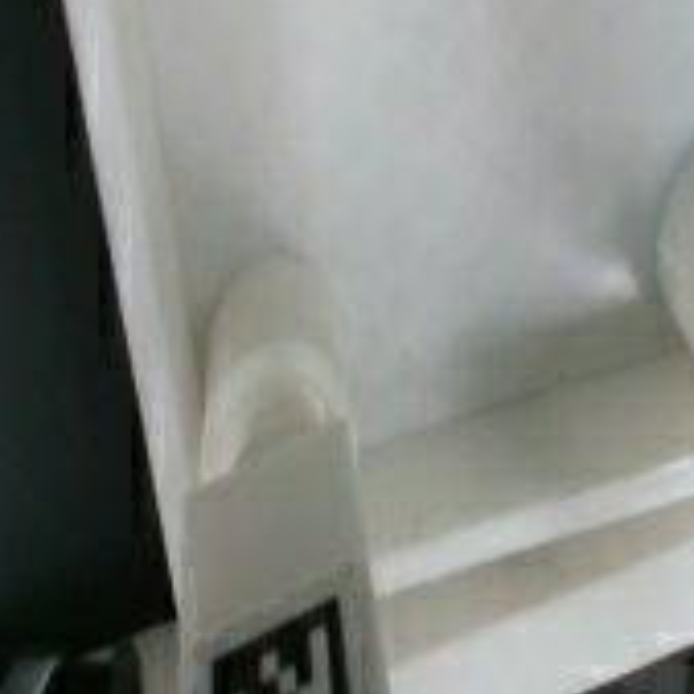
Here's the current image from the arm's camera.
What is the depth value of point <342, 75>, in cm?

The camera sees point <342, 75> at a depth of 14.4 cm.

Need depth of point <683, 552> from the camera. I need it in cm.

The estimated depth of point <683, 552> from the camera is 16.1 cm.

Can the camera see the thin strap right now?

Nope.

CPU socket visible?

Nope.

